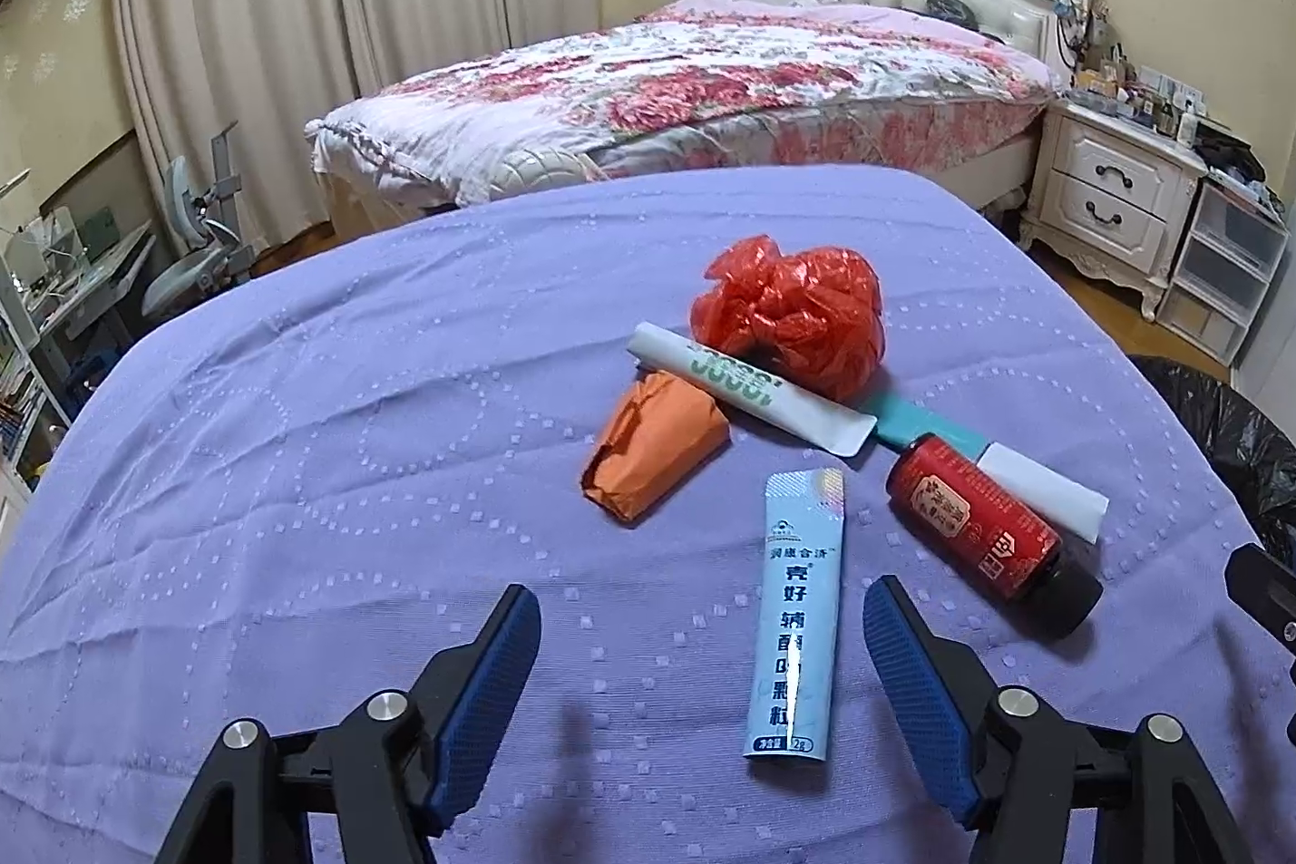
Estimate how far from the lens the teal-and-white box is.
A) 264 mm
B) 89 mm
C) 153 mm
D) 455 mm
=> C) 153 mm
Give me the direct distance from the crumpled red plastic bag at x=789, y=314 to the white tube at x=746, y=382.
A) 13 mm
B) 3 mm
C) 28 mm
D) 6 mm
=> C) 28 mm
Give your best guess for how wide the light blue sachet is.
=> 20 mm.
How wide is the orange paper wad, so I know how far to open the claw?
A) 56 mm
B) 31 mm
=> B) 31 mm
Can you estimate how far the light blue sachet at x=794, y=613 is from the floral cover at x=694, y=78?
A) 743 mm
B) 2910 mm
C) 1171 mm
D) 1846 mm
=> A) 743 mm
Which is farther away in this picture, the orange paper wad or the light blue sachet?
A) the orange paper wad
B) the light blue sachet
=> A) the orange paper wad
